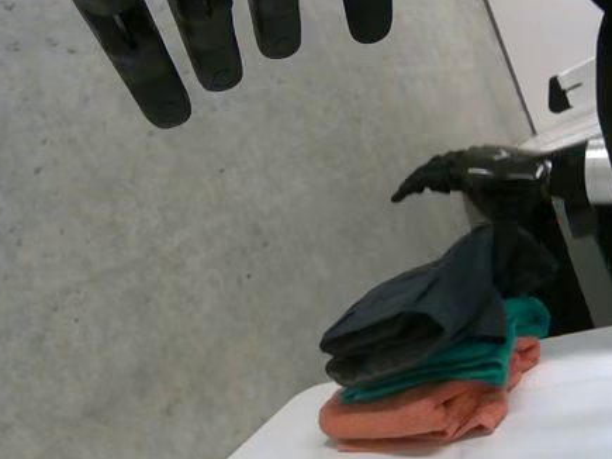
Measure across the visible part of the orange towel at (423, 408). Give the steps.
Actual span ≈ 22.1 cm
Edge pixels: (330, 436), (518, 381)
Span in the image = sqrt((518 - 330)^2 + (436 - 381)^2) = 196 px
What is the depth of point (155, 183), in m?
0.791
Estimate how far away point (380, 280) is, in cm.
121.4
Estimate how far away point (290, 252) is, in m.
0.994
